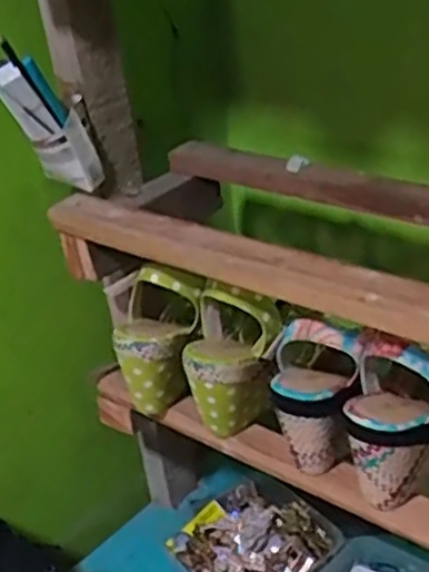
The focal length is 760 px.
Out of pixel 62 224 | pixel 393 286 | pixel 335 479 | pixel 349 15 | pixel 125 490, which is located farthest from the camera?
pixel 125 490

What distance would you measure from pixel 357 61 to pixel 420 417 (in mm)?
523

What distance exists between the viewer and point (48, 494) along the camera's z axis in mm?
905

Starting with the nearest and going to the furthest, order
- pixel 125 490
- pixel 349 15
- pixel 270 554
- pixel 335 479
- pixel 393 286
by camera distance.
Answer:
pixel 393 286 → pixel 335 479 → pixel 270 554 → pixel 349 15 → pixel 125 490

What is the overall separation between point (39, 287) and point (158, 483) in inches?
12.37

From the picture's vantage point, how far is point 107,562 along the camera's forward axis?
2.997 feet

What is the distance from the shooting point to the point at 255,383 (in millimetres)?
694

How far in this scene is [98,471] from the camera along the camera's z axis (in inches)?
37.35

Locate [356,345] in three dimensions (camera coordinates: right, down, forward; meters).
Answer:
(0.113, 0.047, 0.597)

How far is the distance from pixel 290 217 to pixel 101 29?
13.60 inches

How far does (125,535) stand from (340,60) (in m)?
0.647

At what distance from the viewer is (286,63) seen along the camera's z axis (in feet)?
3.370

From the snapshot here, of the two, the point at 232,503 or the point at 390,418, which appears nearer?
the point at 390,418

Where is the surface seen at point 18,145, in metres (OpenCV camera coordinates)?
(-0.188, -0.135, 0.767)

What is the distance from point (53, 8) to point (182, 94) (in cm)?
24.8

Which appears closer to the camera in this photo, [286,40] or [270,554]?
[270,554]

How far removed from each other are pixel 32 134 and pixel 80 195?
0.069m

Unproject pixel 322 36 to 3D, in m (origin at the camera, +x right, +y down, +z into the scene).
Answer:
(0.131, -0.299, 0.934)

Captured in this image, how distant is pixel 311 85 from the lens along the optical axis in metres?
1.027

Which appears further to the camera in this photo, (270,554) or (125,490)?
(125,490)

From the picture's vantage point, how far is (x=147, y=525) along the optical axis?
3.116ft

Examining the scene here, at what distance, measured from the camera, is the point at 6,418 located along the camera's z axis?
83.9cm

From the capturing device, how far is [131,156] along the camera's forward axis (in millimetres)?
800
